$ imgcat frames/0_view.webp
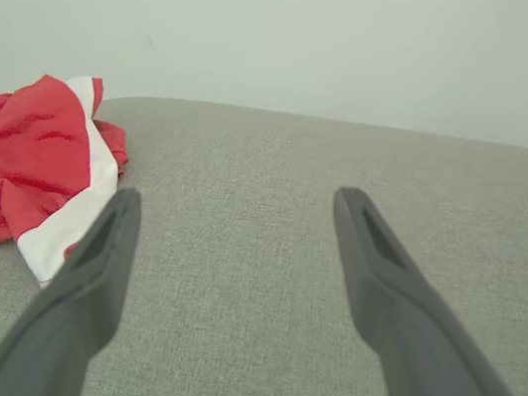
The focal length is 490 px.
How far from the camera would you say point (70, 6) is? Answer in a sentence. The camera is 70.3 cm from point (70, 6).
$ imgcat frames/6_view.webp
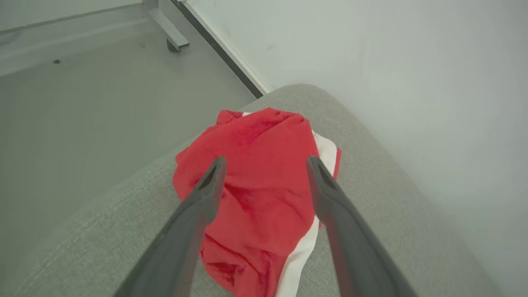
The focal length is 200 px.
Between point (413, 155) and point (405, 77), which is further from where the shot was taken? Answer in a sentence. Point (413, 155) is further away.
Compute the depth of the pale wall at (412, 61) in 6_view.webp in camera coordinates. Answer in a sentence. It's about 37.8 cm away.
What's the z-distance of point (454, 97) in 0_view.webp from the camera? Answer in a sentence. Point (454, 97) in 0_view.webp sits about 68.1 cm away.
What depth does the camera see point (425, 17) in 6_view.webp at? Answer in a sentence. Its depth is about 33.3 cm.
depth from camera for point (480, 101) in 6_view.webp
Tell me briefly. Maybe 34.8 cm.
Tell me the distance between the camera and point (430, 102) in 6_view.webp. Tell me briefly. Roughly 39.4 cm from the viewpoint.
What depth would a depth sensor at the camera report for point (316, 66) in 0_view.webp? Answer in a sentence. Point (316, 66) in 0_view.webp sits about 69.1 cm away.
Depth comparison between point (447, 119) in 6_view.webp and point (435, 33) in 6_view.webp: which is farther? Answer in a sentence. That's point (447, 119) in 6_view.webp.
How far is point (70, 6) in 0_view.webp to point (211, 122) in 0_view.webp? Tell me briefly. About 37.9 cm, straight-line.
